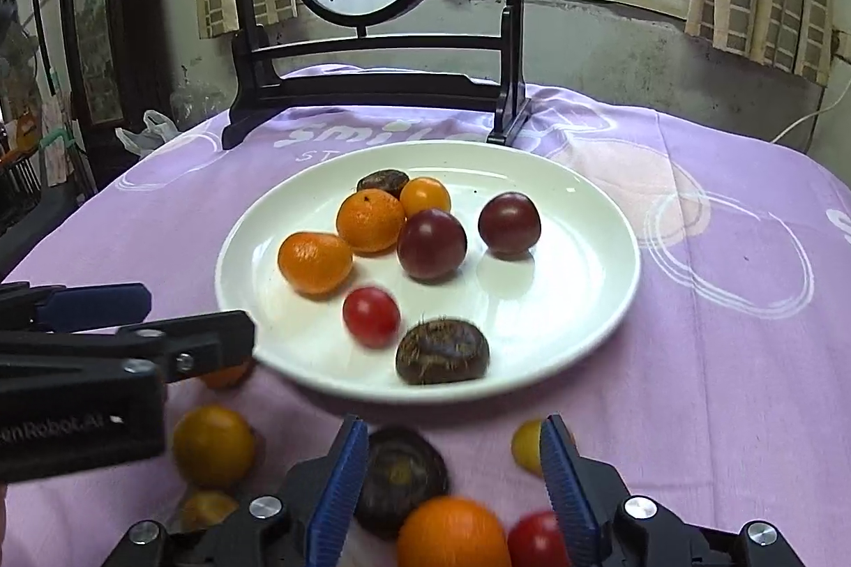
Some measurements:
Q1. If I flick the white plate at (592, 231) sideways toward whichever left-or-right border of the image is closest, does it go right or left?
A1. right

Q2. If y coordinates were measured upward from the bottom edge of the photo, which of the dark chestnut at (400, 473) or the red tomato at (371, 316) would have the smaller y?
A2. the dark chestnut

